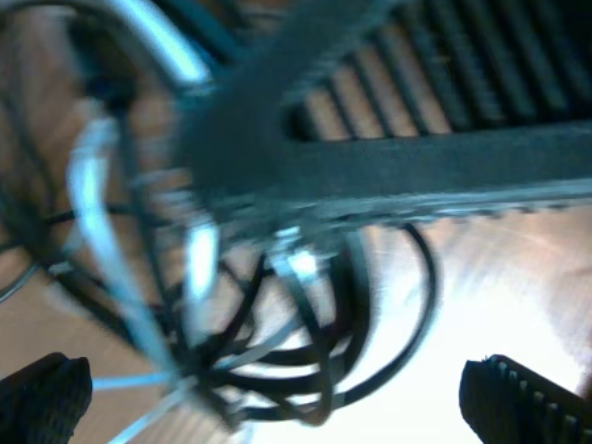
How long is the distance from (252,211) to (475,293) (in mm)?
290

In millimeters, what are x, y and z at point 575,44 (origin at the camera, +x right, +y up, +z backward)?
(40, 26, -63)

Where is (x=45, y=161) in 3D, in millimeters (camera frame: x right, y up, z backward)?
(-168, 41, -279)

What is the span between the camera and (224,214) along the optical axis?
6.1cm

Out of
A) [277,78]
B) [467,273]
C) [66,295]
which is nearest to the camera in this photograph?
[277,78]

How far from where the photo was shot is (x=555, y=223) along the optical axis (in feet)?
1.06

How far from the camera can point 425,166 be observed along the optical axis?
6.0cm

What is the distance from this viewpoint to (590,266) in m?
0.33

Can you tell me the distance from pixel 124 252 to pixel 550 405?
26.0 centimetres

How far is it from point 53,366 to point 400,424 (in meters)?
0.27

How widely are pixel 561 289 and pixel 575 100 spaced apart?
1.011 feet

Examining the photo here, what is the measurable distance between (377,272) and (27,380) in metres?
0.25

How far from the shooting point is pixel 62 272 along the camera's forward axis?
0.28m

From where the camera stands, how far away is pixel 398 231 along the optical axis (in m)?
0.30

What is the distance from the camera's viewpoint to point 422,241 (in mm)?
306

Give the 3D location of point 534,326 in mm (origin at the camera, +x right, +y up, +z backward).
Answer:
(173, -76, -315)

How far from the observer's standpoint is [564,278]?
321 millimetres

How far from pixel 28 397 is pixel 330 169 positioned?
0.07 metres

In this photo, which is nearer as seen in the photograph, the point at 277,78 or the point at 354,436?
the point at 277,78

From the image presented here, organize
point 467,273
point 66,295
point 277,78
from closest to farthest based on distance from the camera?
1. point 277,78
2. point 66,295
3. point 467,273

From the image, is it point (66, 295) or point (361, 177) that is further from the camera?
point (66, 295)

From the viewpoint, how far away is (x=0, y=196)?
0.27m

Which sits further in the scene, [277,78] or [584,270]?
[584,270]
